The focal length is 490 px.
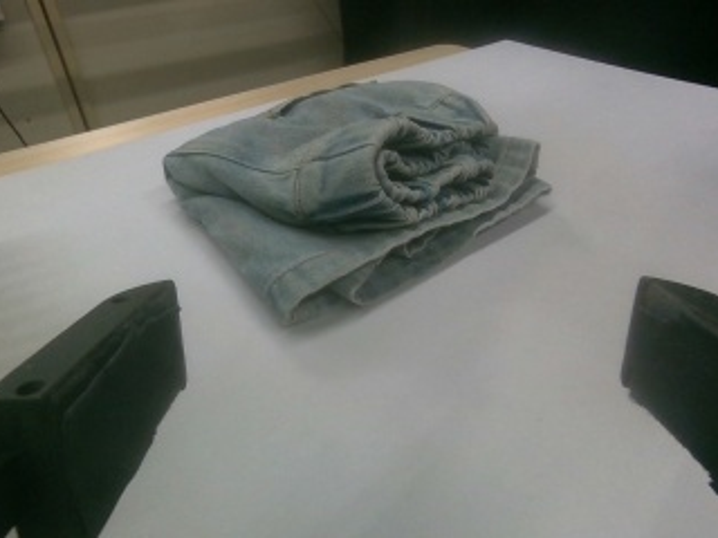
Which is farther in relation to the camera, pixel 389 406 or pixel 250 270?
pixel 250 270

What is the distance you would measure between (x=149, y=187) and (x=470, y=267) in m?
0.22

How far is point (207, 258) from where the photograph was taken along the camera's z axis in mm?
267

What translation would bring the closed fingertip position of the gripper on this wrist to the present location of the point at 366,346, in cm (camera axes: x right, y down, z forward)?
(-0.5, 2.7, 10.2)

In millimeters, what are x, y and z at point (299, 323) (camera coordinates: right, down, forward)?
(-28, 26, 227)

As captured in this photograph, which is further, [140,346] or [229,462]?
[229,462]

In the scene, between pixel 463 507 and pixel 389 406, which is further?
pixel 389 406

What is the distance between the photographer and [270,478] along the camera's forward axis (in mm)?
167

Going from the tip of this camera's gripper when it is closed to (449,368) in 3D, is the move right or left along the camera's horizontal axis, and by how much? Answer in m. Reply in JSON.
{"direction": "right", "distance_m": 0.030}

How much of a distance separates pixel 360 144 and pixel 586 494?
168 millimetres

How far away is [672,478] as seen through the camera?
16.7 cm

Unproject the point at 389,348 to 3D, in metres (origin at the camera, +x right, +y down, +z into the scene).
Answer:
(0.013, 0.035, 0.215)

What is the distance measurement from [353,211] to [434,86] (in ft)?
0.47

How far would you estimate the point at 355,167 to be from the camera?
224mm

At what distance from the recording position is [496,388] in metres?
0.20

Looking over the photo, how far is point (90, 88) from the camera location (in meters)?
1.32

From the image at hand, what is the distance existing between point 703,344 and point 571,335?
155 millimetres

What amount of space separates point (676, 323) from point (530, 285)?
174 millimetres

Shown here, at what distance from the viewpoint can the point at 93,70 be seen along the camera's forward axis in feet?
4.28

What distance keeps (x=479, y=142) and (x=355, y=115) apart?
0.08 metres

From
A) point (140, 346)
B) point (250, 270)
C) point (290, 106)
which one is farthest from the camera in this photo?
point (290, 106)

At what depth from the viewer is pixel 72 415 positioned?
0.199 ft

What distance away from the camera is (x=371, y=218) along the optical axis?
23.7 centimetres

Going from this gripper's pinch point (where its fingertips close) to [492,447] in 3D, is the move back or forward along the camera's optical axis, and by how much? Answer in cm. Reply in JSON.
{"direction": "forward", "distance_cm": 6.3}

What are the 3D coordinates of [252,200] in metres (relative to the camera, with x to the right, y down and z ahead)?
(-0.056, -0.036, 0.257)

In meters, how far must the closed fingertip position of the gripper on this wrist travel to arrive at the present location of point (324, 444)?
0.09

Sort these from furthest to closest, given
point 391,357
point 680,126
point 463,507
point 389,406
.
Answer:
1. point 680,126
2. point 391,357
3. point 389,406
4. point 463,507
